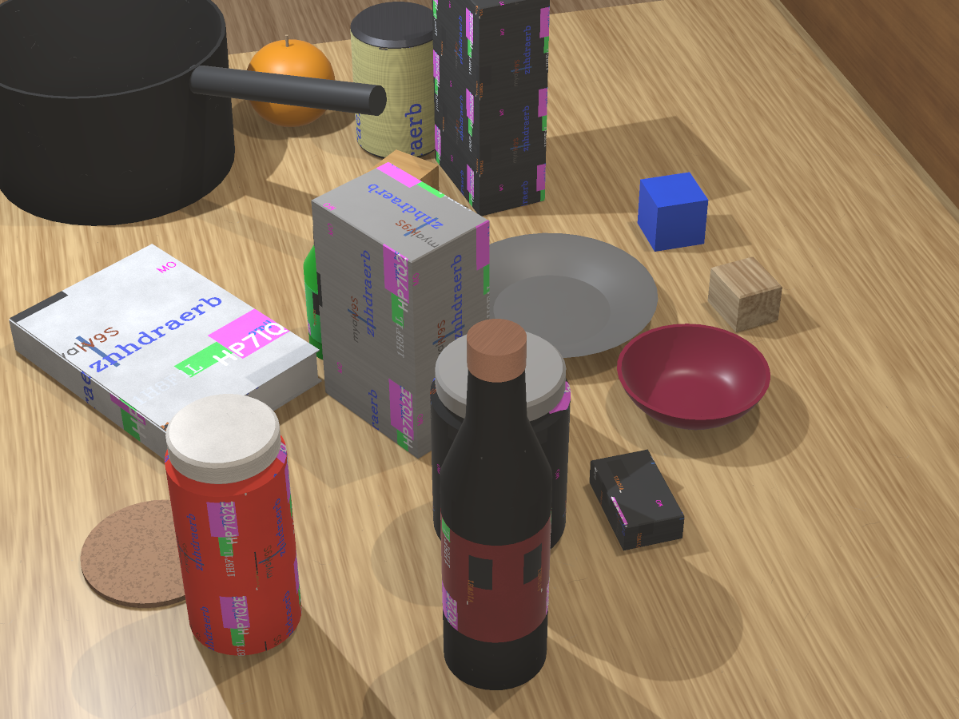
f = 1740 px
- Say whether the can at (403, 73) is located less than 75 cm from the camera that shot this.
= no
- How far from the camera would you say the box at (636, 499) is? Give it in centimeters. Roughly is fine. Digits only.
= 108
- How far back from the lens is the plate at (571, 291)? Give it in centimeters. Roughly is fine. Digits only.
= 128
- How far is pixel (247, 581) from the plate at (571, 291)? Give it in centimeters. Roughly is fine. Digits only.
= 41
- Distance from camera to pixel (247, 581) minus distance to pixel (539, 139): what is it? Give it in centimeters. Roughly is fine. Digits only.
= -38
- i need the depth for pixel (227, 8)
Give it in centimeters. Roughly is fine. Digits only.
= 301
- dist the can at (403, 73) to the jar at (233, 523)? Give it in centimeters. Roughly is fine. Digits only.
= 54
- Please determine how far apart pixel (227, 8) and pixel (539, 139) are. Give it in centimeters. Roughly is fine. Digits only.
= 179
